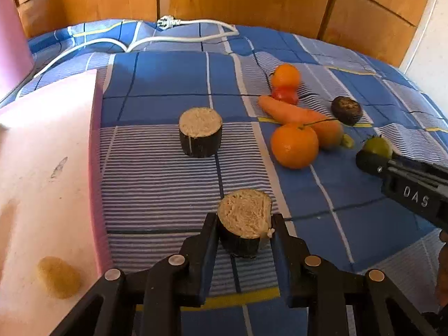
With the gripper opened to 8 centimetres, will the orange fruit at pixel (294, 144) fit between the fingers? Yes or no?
yes
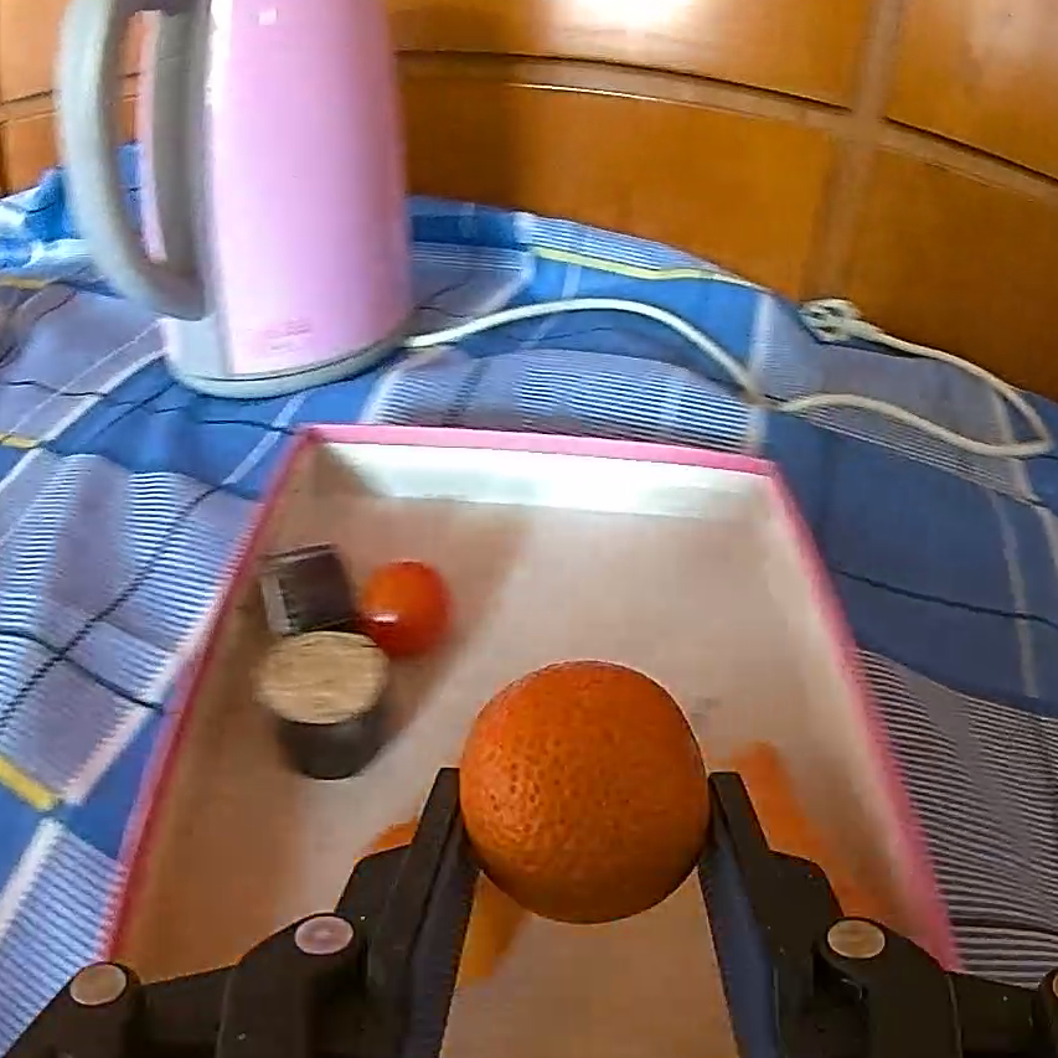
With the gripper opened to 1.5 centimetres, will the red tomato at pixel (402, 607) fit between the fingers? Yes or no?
no
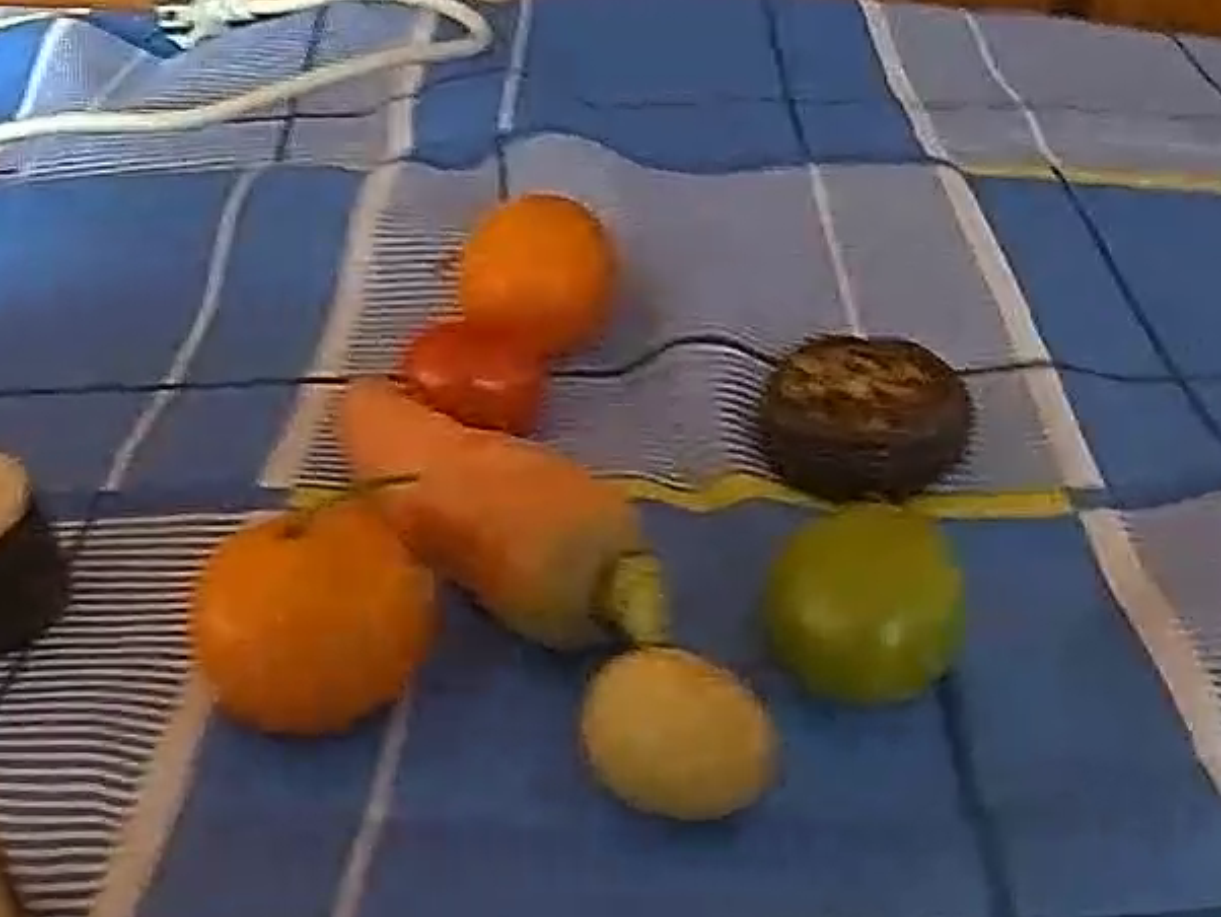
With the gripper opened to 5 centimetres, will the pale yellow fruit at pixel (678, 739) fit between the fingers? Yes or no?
yes
